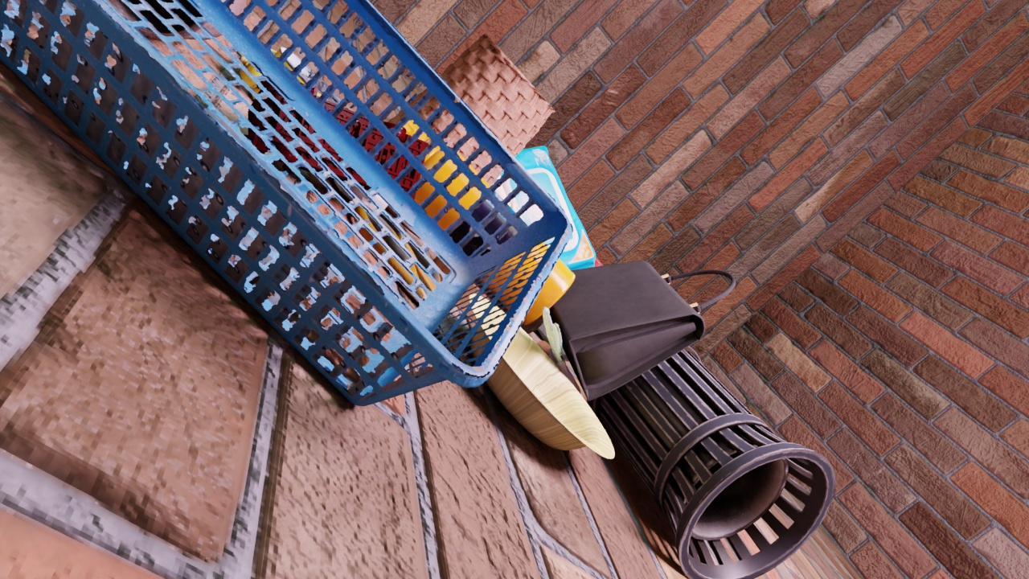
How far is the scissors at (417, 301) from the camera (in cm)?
63.3
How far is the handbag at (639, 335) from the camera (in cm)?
80.0
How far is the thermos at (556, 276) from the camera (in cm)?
76.1
